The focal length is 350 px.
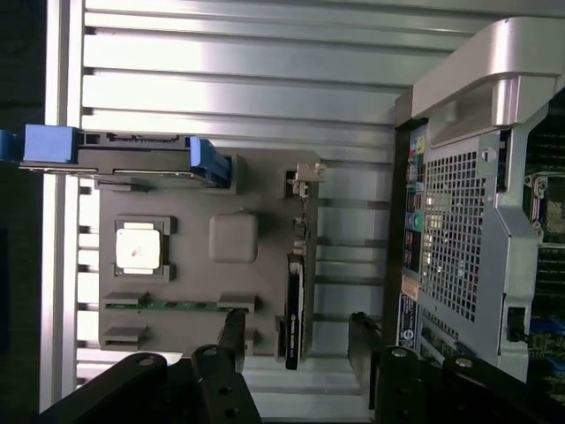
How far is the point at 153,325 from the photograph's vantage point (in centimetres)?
35.2

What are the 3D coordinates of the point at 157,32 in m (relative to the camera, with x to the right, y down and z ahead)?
(-0.126, -0.186, 0.348)

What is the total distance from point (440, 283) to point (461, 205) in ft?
0.212

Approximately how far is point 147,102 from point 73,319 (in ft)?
0.775

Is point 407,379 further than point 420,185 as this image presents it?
No

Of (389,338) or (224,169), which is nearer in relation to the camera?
(224,169)

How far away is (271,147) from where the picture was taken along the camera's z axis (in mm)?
353

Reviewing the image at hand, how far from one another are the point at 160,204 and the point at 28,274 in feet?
3.788

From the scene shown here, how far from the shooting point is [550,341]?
349 millimetres

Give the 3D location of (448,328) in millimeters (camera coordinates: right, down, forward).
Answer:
(122, 82, 251)

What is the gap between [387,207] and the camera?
35.8cm

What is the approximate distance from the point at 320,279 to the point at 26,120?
1235 mm

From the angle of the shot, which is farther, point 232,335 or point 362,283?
point 362,283

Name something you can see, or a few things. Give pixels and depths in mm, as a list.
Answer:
- gpu (294,304): 279 mm

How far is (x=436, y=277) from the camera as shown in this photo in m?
0.272

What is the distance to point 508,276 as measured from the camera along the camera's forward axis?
7.52 inches

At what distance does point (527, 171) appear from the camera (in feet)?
1.117

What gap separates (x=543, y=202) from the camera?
34.0 centimetres
